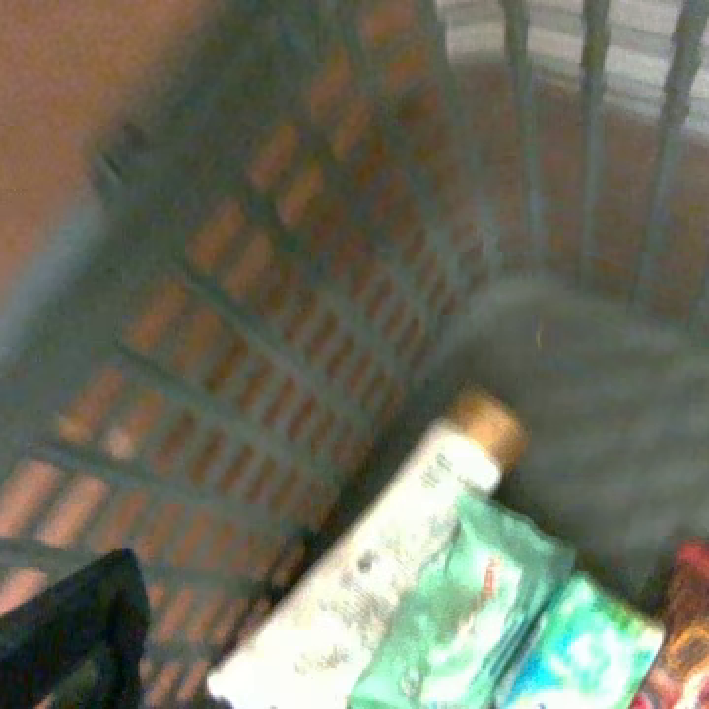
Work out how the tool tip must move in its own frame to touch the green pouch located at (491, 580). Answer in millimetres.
Go 26 millimetres right, 162 millimetres down and 160 millimetres forward.
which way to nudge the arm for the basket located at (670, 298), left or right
Going by the photo, right.
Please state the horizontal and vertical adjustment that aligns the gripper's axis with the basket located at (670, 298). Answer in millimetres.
The in-plane displacement from the gripper axis to the basket located at (670, 298) amounts to 130 millimetres right and 57 millimetres down.
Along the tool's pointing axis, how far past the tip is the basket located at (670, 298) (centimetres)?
The basket located at (670, 298) is 26.6 centimetres ahead.
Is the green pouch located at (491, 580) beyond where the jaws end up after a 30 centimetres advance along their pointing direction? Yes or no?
no
